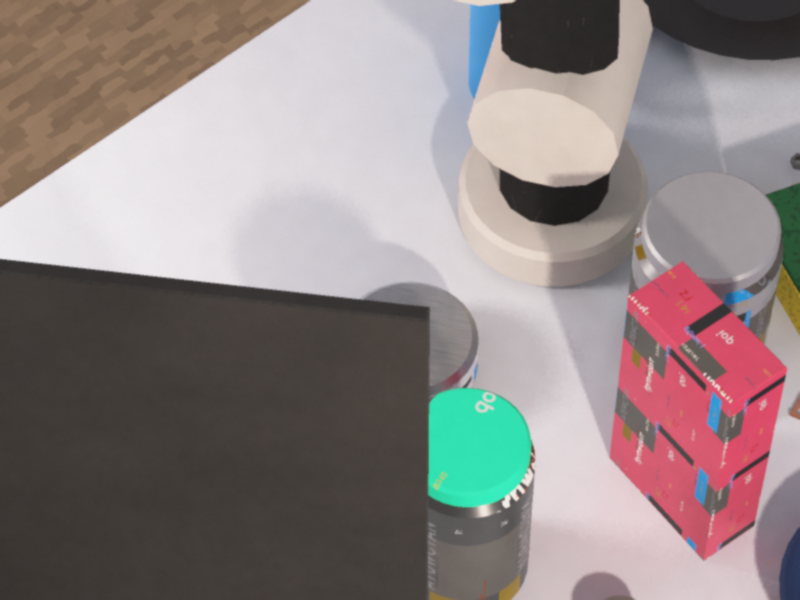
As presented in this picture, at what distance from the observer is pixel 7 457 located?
1316 mm

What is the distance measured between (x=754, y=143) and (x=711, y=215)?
0.649 ft

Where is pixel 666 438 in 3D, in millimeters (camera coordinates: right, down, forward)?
(152, 79, 1559)

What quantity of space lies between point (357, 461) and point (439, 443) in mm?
219

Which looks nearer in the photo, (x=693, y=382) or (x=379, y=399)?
(x=379, y=399)

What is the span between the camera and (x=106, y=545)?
1.377 m

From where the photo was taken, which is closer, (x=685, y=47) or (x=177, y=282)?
(x=177, y=282)

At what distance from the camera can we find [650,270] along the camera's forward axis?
5.232ft

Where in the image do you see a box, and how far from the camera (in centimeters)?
[695, 409], 150.5 centimeters

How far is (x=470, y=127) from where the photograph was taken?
5.297 ft

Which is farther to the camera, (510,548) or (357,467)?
(510,548)

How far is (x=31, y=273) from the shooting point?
1.181 meters

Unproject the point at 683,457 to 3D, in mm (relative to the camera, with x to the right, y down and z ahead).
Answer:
(161, 90, 1553)

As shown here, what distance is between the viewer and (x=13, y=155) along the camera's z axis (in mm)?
2696

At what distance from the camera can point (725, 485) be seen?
60.68 inches

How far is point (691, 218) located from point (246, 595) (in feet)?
1.223

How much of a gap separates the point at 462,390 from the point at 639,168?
0.923 feet

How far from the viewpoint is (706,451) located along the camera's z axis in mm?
1522
